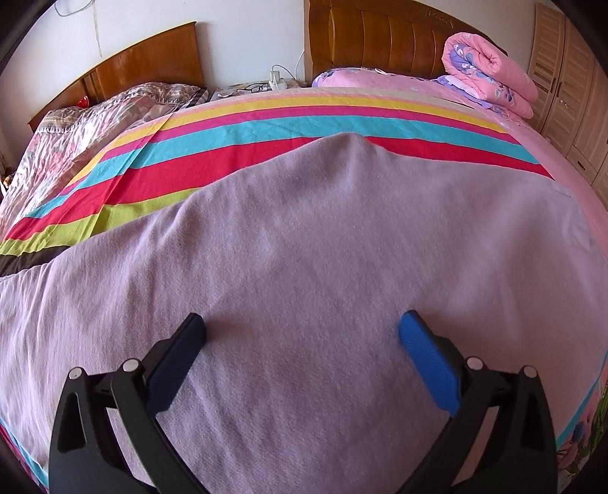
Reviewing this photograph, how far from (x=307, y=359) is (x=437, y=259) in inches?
4.16

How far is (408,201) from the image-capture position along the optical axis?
168mm

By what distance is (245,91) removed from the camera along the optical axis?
1.01 metres

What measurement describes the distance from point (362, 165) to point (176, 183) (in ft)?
0.58

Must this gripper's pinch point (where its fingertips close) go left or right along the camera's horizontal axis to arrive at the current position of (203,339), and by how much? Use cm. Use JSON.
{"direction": "left", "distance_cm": 5.5}

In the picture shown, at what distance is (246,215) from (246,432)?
13.7 cm

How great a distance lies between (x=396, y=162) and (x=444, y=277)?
0.358 feet

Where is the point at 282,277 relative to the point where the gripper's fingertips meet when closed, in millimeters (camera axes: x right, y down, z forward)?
(-12, -19, 5)

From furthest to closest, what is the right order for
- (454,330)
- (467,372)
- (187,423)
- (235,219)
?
(235,219) → (454,330) → (187,423) → (467,372)

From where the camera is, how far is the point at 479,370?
2.49 inches

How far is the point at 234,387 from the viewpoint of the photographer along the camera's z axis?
10.3cm

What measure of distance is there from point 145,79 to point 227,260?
154.9 cm

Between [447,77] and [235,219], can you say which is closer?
[235,219]

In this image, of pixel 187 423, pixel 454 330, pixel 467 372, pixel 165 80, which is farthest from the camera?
pixel 165 80

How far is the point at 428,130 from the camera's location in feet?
0.90

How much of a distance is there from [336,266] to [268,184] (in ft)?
0.27

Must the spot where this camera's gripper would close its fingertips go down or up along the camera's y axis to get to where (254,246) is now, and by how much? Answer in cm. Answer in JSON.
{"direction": "up", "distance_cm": 3.7}

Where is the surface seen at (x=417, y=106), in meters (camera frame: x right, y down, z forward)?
(0.195, -0.248, 0.318)

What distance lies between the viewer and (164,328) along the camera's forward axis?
0.388 feet

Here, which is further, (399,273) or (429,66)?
(429,66)

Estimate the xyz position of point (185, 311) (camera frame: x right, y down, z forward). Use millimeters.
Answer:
(-71, 37, 124)

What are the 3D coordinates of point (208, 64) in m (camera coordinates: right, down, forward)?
(-0.572, -1.108, 0.991)

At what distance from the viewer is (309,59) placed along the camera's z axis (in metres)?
1.03

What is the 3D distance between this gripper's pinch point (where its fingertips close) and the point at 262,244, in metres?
0.05

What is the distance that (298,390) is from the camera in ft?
0.34

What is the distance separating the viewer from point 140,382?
6.1 centimetres

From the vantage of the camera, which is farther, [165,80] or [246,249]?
[165,80]
